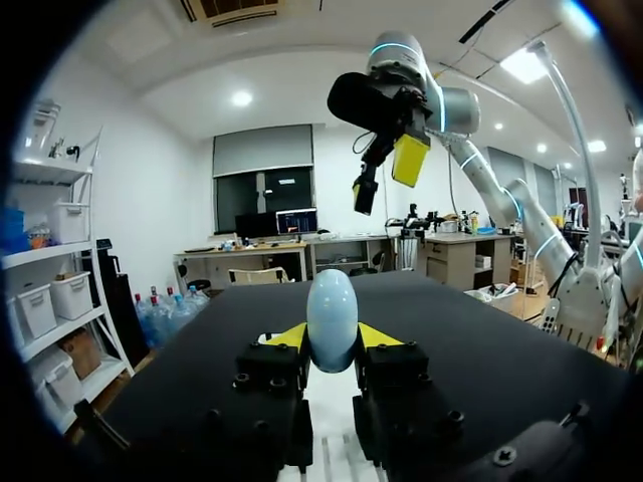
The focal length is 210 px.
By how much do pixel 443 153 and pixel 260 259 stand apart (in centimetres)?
322.2

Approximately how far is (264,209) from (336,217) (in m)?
1.06

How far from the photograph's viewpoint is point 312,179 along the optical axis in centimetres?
291.7

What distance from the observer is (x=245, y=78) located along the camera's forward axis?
1.52m

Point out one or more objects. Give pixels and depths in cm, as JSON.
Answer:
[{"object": "case", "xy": [332, 319], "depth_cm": 9.4}]

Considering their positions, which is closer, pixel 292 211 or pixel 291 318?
pixel 291 318

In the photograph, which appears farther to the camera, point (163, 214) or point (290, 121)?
point (290, 121)

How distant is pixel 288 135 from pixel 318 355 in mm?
3296

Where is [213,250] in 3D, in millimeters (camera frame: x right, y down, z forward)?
(-1425, 64, 2277)

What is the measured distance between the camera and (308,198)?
3.02 metres

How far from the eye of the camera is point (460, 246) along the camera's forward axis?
1.64 metres

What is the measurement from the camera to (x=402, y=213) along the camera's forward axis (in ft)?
9.61

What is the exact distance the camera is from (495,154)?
2970 millimetres

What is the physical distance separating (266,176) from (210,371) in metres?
3.09

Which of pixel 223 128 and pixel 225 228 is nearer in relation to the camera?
pixel 223 128

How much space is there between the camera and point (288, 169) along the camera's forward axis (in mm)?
2970

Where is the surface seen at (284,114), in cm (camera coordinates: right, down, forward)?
(-63.6, -177.3, 243.9)

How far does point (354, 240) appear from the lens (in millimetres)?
2463
